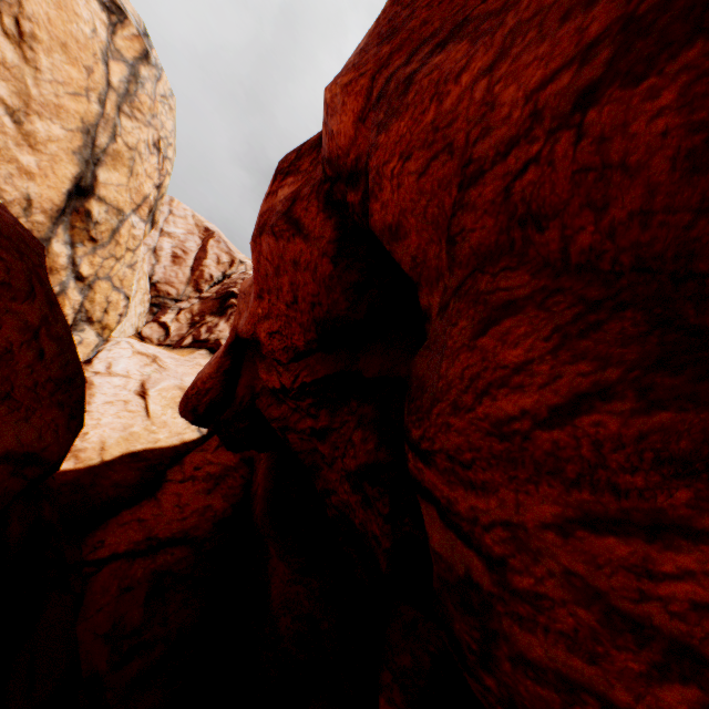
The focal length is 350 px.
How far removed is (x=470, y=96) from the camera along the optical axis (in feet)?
7.70

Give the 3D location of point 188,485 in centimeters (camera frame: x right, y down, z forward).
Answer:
(-758, 601, 1622)

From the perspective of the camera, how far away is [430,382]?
2.88m

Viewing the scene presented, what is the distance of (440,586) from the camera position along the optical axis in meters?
2.71

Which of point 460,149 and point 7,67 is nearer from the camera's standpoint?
point 460,149

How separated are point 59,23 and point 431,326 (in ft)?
61.7

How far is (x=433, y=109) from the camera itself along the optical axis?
8.54ft

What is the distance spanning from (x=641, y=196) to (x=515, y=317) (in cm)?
82

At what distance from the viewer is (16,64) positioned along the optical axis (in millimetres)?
11984

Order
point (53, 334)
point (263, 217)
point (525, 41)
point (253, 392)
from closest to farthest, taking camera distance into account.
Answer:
point (525, 41)
point (53, 334)
point (263, 217)
point (253, 392)

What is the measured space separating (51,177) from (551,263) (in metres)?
19.0

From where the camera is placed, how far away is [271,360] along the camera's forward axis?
27.6ft

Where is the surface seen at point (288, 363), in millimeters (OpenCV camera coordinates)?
(-1387, 198, 7461)

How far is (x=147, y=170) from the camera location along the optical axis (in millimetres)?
18922

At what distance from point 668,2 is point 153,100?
2306cm

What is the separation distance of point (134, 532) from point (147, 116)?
63.8 feet

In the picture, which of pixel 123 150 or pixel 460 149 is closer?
pixel 460 149

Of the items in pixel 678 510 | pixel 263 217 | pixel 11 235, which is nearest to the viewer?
pixel 678 510

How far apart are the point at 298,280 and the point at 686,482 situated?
4755 mm

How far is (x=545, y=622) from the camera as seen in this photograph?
1.94 meters

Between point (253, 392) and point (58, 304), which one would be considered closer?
point (58, 304)

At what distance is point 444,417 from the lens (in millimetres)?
2561

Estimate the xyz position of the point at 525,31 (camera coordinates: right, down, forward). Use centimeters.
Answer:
(99, -187, 205)
